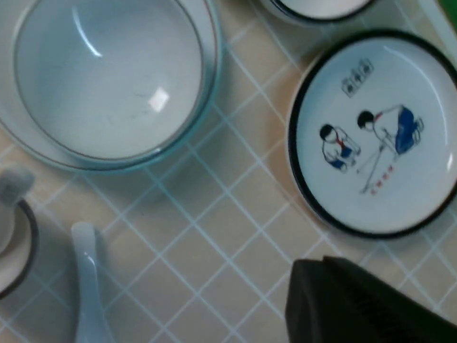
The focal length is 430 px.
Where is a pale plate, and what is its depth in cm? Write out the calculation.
Position in the image: (374, 132)
Edges: (374, 31), (374, 237)
Size in pixels = 237 − 31 = 206 px
Actual size ≈ 17.5 cm
Distance from the camera = focal length × actual size / size in pixels = 430 × 17.5 / 206 = 36.5 cm
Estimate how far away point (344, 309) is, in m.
0.10
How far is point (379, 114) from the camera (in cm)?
38.8
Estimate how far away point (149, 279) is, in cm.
35.2
